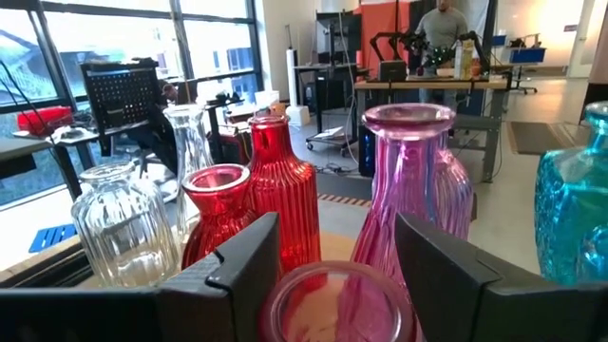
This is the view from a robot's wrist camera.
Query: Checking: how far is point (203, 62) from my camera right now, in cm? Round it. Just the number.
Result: 421
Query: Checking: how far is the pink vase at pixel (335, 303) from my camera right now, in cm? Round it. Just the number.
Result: 8
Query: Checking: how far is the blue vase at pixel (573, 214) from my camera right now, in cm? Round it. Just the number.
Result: 16
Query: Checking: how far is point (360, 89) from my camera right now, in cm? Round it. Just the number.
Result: 287
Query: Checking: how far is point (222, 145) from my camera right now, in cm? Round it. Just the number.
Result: 330
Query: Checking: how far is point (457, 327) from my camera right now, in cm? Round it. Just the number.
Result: 7
